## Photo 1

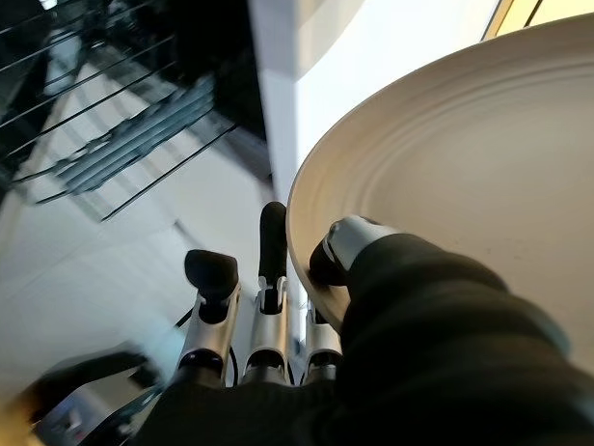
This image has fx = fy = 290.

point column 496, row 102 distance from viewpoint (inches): 6.8
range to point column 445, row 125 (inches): 6.9
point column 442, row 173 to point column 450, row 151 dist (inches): 0.6
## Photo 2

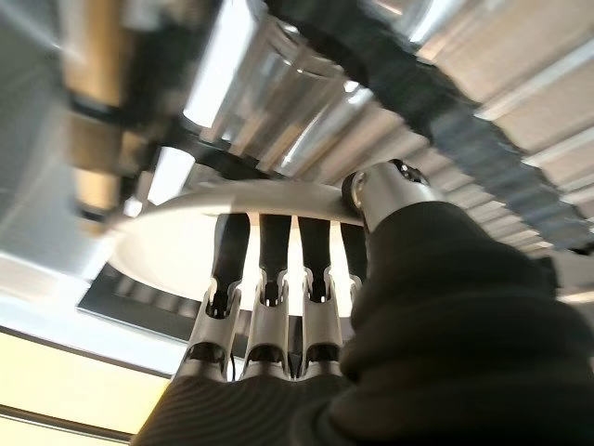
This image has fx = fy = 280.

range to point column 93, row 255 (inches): 8.0
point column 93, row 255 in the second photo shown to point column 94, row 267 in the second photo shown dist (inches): 0.3
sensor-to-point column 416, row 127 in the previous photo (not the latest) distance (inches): 6.9
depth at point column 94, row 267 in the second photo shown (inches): 7.9
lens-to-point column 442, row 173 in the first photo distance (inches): 6.7
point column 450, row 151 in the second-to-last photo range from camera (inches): 6.8
